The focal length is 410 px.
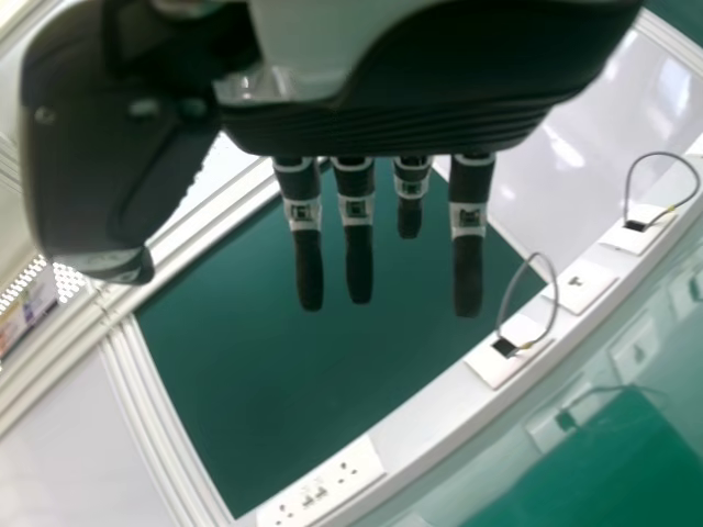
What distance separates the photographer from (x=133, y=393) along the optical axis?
2.271ft

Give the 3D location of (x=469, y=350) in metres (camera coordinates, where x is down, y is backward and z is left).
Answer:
(0.133, -0.619, -0.145)

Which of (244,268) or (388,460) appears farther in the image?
(244,268)

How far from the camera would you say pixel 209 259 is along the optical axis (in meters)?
0.743

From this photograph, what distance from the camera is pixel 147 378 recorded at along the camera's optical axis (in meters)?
0.696

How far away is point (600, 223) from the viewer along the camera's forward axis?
65.6 centimetres

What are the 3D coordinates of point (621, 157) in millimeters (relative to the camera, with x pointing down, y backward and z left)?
(-203, -696, -469)

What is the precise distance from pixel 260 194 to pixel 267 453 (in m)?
0.456

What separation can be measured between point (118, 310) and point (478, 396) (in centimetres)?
70.0

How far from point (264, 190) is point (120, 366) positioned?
45.0 centimetres

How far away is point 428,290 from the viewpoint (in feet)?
2.164

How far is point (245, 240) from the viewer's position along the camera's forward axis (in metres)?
0.733

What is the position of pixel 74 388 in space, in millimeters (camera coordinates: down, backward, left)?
(263, -718, 636)

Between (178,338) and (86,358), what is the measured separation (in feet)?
0.818

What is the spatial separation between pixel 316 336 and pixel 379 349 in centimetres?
10.5

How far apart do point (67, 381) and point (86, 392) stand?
6.9 centimetres

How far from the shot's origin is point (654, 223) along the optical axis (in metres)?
0.569

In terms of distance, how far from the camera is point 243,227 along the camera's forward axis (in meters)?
0.743

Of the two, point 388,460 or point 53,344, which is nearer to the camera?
point 388,460

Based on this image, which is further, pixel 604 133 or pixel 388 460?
pixel 604 133

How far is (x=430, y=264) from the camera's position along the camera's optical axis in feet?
2.215
